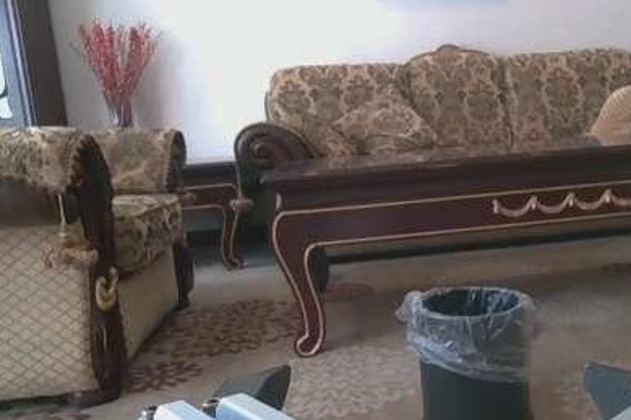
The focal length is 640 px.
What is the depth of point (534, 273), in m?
2.492
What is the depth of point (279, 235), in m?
1.706
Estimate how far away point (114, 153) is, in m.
2.183
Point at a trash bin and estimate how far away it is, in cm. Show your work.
Location: (471, 334)
Edges: (419, 359), (527, 359)
Size in the image = 527 - 419 = 108 px
Physical size: about 20.1 cm
Distance from the camera = focal length * physical size / size in the image = 640 * 20.1 / 108 = 119.1 cm
